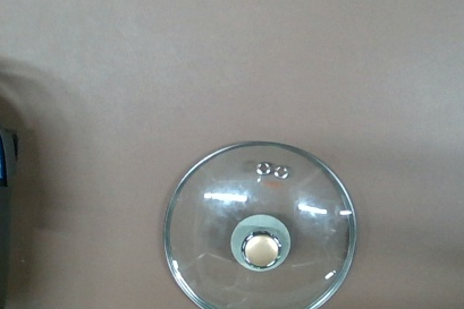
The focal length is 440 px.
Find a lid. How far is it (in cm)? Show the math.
Pixel: (261, 220)
Edge pixels: (165, 233), (355, 233)
Apparent span = 355 - 165 = 190 px
Real span ≈ 24.0 cm
Depth = focal length · real span / apparent span = 440 · 24.0 / 190 = 55.6 cm
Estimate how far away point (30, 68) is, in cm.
52.0
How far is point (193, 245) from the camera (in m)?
0.56
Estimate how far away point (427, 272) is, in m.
0.56
